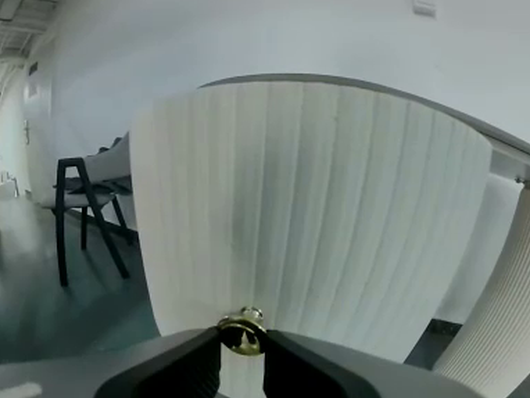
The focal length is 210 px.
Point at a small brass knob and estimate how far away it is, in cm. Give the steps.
Position in the image: (243, 330)
Endpoints: (219, 331), (264, 331)
Span in pixels = 264 - 219 = 45 px
Real span: about 2.3 cm
Distance = focal length * real span / span in pixels = 210 * 2.3 / 45 = 10.7 cm
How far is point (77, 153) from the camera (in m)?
1.44
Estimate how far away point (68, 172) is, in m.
1.58
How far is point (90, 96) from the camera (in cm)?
119.2
